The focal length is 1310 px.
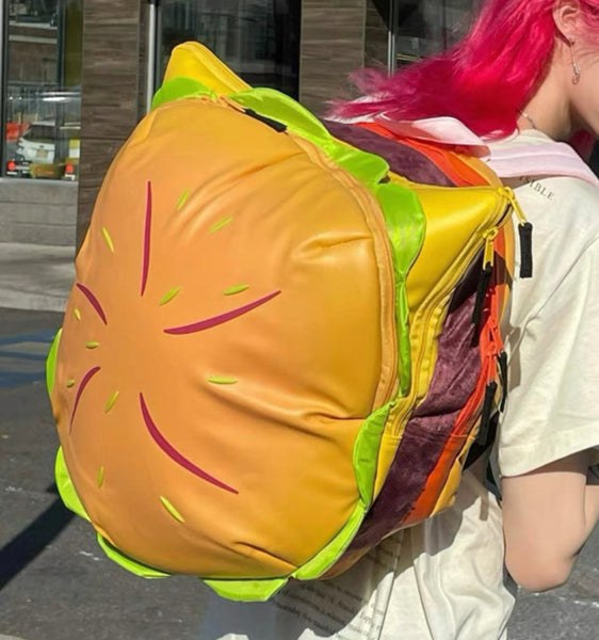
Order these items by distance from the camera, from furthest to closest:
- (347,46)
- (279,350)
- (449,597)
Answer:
(347,46) → (449,597) → (279,350)

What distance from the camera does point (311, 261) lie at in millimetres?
1407

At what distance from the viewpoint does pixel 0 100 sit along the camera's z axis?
15.4 metres

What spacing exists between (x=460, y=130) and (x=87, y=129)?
11.4 m

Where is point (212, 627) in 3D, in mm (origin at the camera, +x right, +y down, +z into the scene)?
(-125, 442, 1885)

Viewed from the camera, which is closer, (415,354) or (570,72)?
(415,354)

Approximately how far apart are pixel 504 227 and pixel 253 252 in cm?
30

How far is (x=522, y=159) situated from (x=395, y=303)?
1.10 feet

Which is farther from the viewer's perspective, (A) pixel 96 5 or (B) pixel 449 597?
(A) pixel 96 5

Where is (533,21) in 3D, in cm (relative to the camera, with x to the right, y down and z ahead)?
(31, -39, 172)

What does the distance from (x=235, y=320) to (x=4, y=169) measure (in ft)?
48.0

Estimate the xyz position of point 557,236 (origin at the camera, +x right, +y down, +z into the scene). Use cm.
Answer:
(31, -10, 158)

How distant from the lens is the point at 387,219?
144 cm

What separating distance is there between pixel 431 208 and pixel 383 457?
0.28 meters

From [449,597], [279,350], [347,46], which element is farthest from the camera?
[347,46]

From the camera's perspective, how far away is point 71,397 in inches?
64.7

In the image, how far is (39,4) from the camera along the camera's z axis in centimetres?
1535

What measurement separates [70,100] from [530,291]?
1437cm

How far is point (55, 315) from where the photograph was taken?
1108cm

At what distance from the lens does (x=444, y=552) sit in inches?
67.5

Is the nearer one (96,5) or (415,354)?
(415,354)

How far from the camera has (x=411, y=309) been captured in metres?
1.45

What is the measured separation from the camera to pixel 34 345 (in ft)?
31.3
